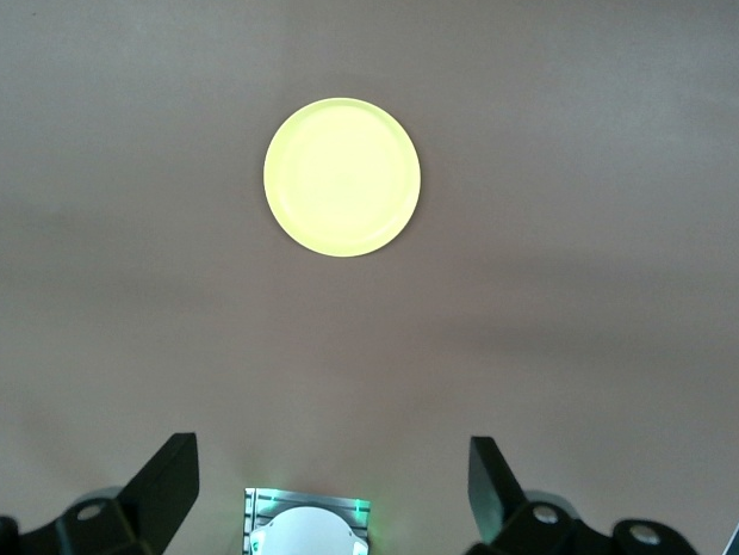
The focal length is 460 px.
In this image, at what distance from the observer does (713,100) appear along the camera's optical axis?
1.745 feet

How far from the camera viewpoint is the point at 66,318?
0.628 meters

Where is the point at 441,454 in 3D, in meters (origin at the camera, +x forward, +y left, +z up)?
(0.689, -0.108, -0.265)

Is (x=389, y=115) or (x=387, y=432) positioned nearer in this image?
(x=389, y=115)

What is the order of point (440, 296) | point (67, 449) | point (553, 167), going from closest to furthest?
1. point (553, 167)
2. point (440, 296)
3. point (67, 449)

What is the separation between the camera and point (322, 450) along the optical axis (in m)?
0.690

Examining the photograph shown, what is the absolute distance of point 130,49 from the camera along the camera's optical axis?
1.720 feet

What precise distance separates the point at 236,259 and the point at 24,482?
20.48 inches

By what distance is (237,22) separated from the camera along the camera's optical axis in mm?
514

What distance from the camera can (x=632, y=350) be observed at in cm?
63.1

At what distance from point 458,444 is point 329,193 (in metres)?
0.411

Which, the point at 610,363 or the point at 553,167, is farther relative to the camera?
the point at 610,363

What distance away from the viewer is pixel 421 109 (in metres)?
0.539

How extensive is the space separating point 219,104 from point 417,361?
0.413 metres

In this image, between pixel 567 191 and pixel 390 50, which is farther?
pixel 567 191

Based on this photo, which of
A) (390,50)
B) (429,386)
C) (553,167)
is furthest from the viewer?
(429,386)

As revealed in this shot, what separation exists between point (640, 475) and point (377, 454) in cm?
40.3

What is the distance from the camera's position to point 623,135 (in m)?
0.544

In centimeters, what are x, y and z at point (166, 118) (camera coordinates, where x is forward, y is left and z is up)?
(54.6, 24.2, 18.9)

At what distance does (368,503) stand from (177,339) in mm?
387

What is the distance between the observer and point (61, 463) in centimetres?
70.5

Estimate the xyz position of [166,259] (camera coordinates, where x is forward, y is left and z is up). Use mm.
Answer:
(601, 266, 23)

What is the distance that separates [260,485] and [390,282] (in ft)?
1.272
